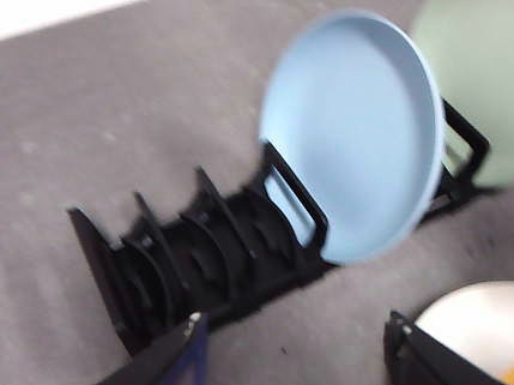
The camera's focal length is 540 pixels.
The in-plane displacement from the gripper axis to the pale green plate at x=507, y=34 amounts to 188 mm to the right and 58 mm up.
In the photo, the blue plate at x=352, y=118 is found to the right of the gripper.
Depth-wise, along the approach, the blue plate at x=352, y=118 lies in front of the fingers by 344 mm.
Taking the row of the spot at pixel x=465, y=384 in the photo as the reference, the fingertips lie above it.
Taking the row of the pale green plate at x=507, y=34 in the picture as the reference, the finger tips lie below it.
